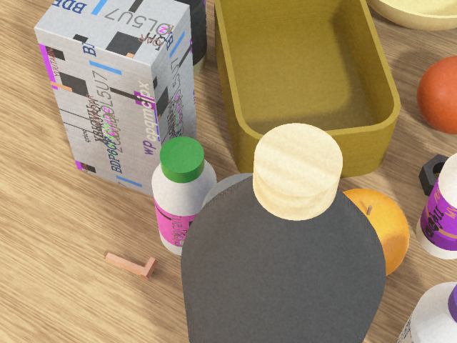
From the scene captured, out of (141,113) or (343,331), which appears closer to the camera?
(343,331)

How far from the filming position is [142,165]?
56.3 centimetres

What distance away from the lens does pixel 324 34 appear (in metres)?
0.696

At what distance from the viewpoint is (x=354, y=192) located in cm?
53.4

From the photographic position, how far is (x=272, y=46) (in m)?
0.687

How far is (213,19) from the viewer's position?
0.710 meters

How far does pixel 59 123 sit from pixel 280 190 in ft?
1.436

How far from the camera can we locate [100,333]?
536 mm

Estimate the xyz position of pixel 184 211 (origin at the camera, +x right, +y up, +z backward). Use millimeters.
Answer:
(-31, -28, -511)

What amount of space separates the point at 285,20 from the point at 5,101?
272 millimetres

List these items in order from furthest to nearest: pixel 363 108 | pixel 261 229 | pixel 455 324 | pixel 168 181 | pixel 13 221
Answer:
pixel 363 108, pixel 13 221, pixel 168 181, pixel 455 324, pixel 261 229

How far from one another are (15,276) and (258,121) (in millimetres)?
241

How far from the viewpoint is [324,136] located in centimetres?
25.1

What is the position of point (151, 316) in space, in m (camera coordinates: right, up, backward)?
(-0.058, -0.109, -0.543)

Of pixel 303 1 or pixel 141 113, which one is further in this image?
pixel 303 1

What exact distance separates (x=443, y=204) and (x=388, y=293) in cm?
8.4

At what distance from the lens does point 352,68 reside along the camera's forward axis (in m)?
0.673
